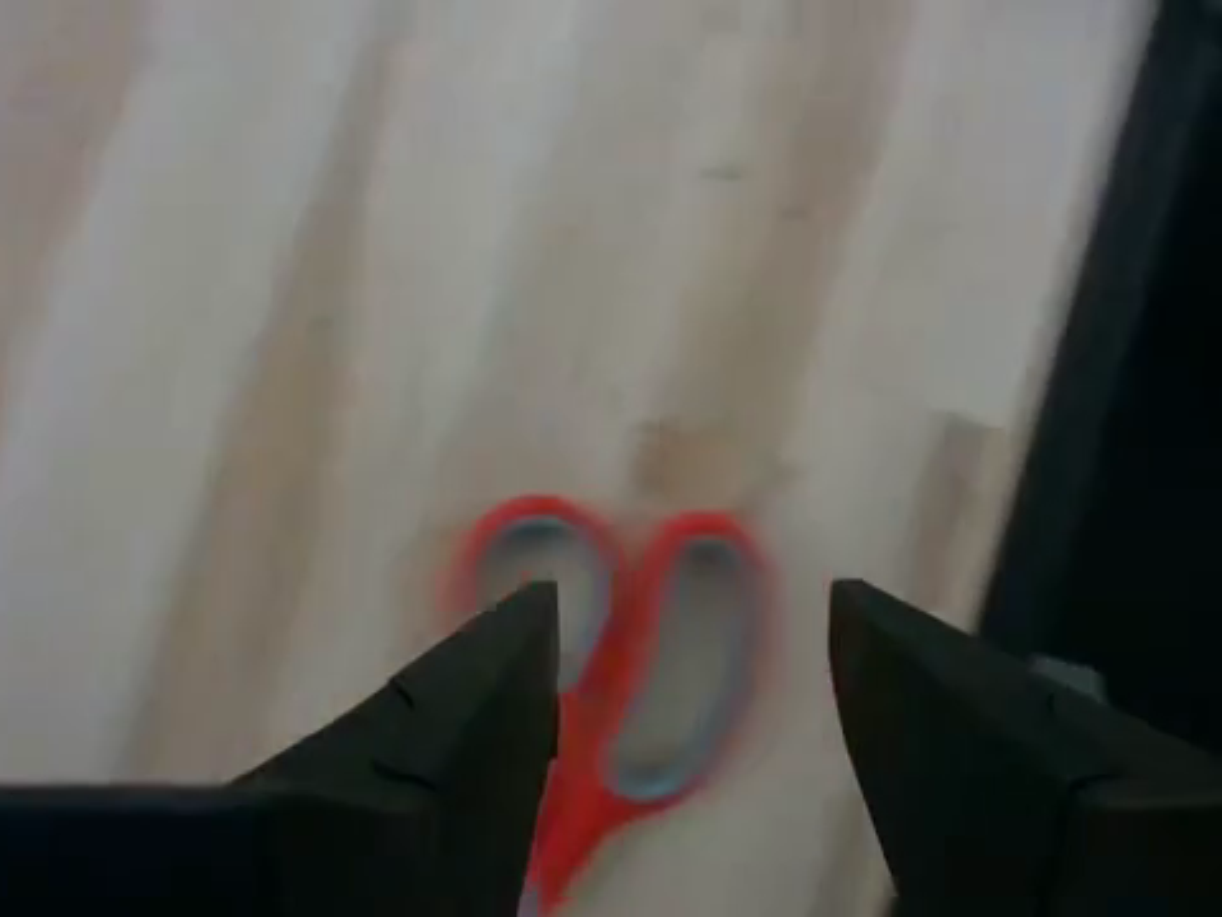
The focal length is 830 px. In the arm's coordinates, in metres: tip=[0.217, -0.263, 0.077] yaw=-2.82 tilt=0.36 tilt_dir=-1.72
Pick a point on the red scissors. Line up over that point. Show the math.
Red scissors: pixel (625, 668)
Where the gripper would land: (603, 534)
Error right in the picture ≈ 0.005 m
Error up in the picture ≈ -0.032 m
Picture right, in the arm's axes = (cos(yaw), sin(yaw)) = (cos(-2.82), sin(-2.82)) = (-0.949, -0.316)
Picture up, in the arm's axes = (-sin(yaw), cos(yaw)) = (0.316, -0.949)
Move = error right · picture right + error up · picture up = 0.005 · (-0.949, -0.316) + (-0.032) · (0.316, -0.949) = (-0.015, 0.029) m
Goal = tip + move = (0.217, -0.263) + (-0.015, 0.029) = (0.202, -0.234) m
Length of the move = √((-0.015)² + 0.029²) = 0.033 m
Lined up before the move (within 0.02 m)? 0.033 ≥ 0.02, so no
